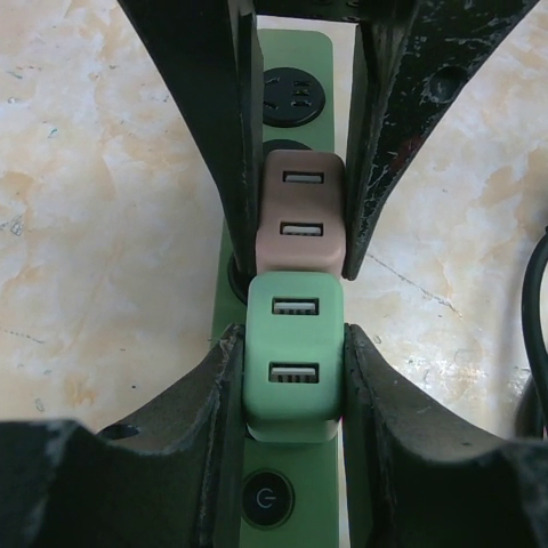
**Question:** If paint floods the photo upward from the bottom, does the power button located at (265,499) stay clear of it longer than the bare socket?
**Answer:** No

**Question:** If a second camera were placed far out along the first camera's view direction, facing back at it, which object would it see as closer, the bare socket or the power button located at (265,499)?
**Answer:** The bare socket

